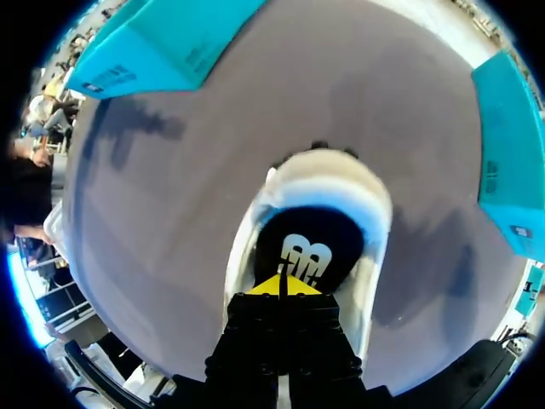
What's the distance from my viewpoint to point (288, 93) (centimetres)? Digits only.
15.9

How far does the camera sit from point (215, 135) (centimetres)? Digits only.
17.0

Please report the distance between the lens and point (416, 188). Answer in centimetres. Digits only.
15.6

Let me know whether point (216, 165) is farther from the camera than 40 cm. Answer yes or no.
No

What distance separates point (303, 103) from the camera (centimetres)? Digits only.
15.9

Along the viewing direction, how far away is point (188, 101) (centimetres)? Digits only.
16.9

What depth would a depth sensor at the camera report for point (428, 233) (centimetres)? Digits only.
15.9

